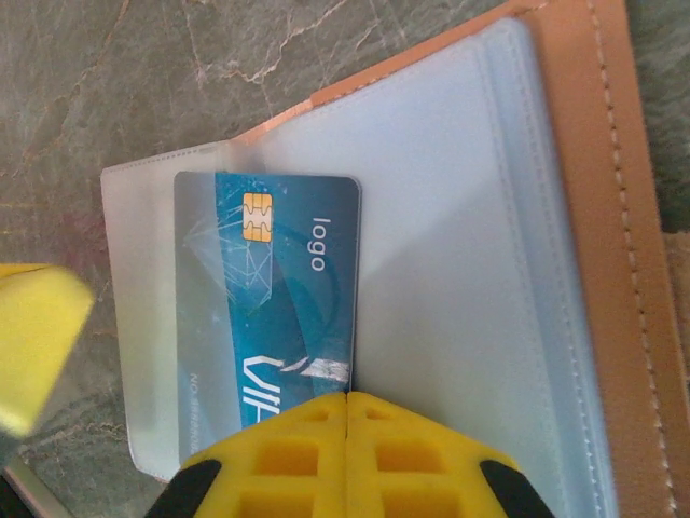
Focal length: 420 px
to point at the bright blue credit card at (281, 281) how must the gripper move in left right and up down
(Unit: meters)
left by 0.015, then up by 0.026
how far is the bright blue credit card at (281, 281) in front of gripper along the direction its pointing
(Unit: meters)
0.013
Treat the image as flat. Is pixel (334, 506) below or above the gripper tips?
below
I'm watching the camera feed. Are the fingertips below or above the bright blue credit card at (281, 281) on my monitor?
below
